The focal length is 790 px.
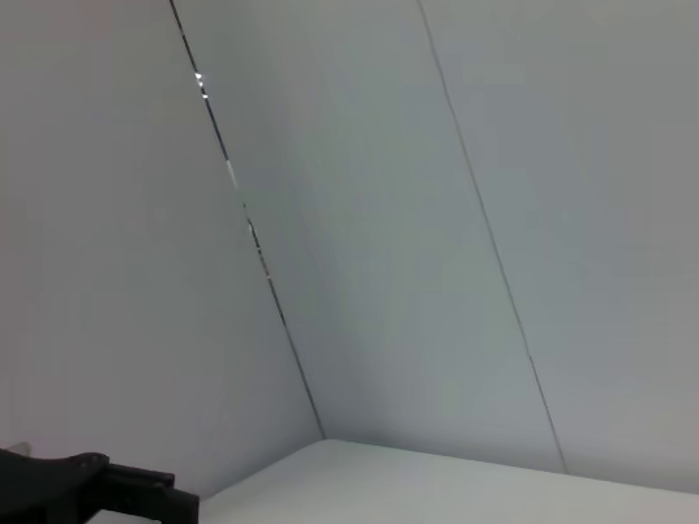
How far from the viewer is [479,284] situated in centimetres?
65.3

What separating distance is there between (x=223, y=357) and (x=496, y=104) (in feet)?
1.56

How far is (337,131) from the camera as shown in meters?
0.74

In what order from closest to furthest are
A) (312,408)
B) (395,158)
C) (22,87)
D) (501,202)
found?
(501,202) → (395,158) → (22,87) → (312,408)

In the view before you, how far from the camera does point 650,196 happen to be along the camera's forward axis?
1.631 ft

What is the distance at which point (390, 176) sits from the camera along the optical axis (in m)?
0.70

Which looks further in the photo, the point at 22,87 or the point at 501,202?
the point at 22,87

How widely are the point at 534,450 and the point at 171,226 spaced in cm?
46.4

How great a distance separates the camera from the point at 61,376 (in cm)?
82.2

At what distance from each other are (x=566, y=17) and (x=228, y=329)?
1.793 ft

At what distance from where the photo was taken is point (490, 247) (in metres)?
0.63

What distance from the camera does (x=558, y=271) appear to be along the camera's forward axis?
578 millimetres

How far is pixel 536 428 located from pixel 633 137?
272 mm

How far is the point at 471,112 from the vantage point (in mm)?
598

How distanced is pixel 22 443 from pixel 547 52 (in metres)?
0.61

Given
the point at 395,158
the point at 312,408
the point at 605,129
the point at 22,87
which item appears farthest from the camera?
the point at 312,408

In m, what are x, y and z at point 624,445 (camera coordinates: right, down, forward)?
(0.204, 0.136, 0.583)

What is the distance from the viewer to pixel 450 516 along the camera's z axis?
0.62 metres

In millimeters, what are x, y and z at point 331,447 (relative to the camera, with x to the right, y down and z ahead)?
(-20, 213, 901)

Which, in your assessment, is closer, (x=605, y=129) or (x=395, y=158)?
(x=605, y=129)

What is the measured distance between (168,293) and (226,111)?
0.21 metres

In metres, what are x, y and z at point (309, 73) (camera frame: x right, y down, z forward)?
(-0.037, -0.177, 0.747)
